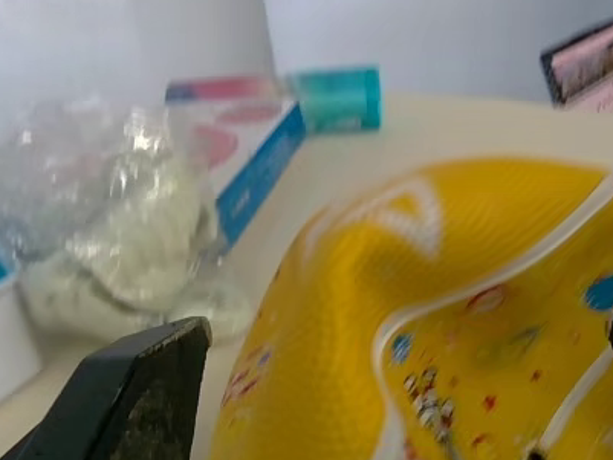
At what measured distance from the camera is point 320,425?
10.4 centimetres

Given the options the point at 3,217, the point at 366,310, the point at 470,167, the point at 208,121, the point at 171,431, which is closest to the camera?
the point at 171,431

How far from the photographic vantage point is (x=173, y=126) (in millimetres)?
367

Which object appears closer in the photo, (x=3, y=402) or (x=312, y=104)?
(x=3, y=402)

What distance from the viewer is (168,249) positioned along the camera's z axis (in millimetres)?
344

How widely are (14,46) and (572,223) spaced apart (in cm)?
69.9

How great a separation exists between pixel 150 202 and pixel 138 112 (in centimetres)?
6.2

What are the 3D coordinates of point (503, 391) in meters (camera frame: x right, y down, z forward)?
(0.055, 0.045, 0.162)

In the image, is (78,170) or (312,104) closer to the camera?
(78,170)

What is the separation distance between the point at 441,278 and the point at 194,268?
9.80 inches

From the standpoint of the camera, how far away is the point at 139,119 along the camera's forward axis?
14.24 inches

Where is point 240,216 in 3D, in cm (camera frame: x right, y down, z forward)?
(-4.9, -1.0, 46.2)

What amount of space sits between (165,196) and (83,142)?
0.177 feet

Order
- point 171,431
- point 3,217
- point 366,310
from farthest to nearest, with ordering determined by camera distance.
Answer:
1. point 3,217
2. point 366,310
3. point 171,431

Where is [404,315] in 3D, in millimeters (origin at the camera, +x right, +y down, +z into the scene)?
(22, 19, 131)

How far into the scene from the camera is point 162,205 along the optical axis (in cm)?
34.2

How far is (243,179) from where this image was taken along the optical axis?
1.527 feet

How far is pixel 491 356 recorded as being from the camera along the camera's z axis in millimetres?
158

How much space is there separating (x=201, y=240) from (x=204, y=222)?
1.3 cm

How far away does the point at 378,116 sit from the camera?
62.5 cm

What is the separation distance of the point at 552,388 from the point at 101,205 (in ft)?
0.80

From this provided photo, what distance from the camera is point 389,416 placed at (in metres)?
0.11
